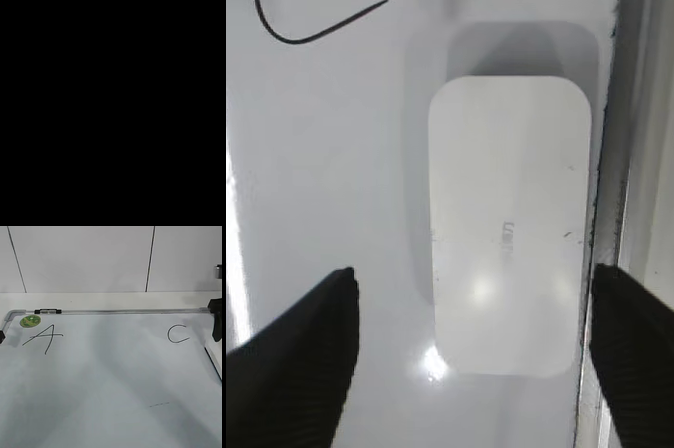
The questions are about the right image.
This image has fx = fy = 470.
<question>Checking alignment with the eraser at pixel (510, 222): does the arm go left or right? Reply in plain English.</question>
<answer>Should be right.</answer>
<question>how far do I still have to push forward to be even with the eraser at pixel (510, 222)
Reply in plain English.</question>
<answer>Estimated 70 mm.</answer>
